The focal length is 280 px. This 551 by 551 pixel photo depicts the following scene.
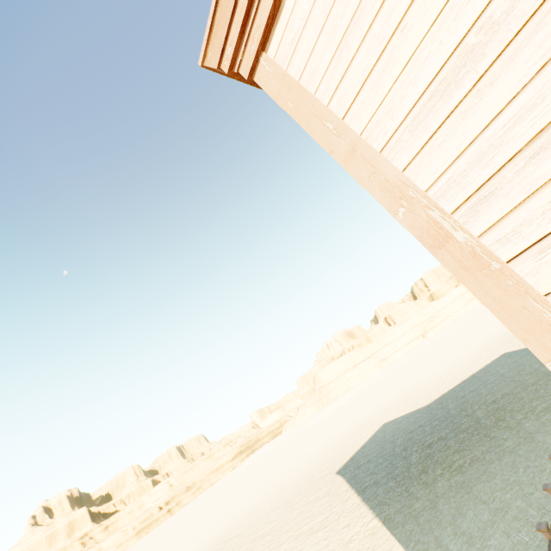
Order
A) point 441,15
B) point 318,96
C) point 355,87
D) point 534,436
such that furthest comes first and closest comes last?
point 534,436, point 318,96, point 355,87, point 441,15

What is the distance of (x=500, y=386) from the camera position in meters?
14.4

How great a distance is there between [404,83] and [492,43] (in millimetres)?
342

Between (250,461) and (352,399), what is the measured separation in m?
34.4

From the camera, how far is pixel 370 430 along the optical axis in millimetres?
22938

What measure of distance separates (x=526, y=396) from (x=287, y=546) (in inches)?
486

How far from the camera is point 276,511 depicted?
1839 cm

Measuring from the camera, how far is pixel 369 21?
4.66ft

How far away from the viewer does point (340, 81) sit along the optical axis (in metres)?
1.59

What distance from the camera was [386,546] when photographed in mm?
8328

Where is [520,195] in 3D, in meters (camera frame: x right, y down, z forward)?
(0.97, -0.32, 1.09)

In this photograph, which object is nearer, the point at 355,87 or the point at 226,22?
the point at 355,87

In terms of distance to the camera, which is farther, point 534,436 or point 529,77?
point 534,436

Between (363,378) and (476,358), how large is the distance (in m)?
61.2

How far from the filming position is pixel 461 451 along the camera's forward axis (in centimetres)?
1070

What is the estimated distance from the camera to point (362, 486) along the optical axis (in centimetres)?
1344

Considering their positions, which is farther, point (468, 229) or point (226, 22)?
point (226, 22)

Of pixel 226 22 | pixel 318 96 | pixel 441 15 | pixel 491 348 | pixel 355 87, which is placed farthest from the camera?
pixel 491 348

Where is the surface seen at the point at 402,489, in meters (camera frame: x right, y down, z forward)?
(5.00, 8.42, 10.84)

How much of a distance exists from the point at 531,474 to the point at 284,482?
2320 centimetres

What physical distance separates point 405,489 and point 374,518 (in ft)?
5.43

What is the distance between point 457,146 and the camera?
1223mm

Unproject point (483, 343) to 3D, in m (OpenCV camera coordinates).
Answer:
(20.46, 6.73, 27.11)
